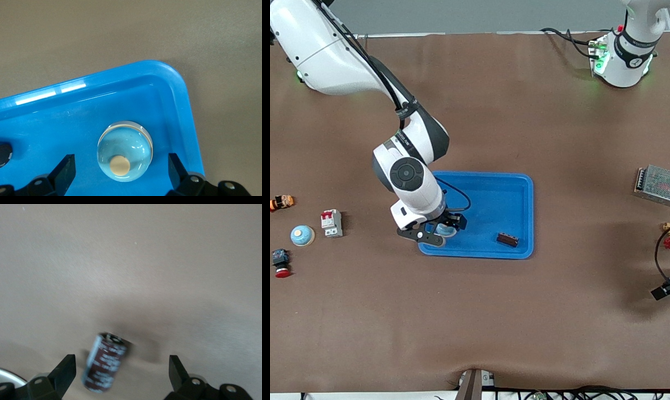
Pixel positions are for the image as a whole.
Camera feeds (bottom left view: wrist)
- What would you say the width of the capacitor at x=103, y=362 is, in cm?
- 2.8 centimeters
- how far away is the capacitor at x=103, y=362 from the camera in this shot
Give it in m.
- Roughly 0.136 meters.
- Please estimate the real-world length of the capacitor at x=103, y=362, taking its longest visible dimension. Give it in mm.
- About 52 millimeters, I think.
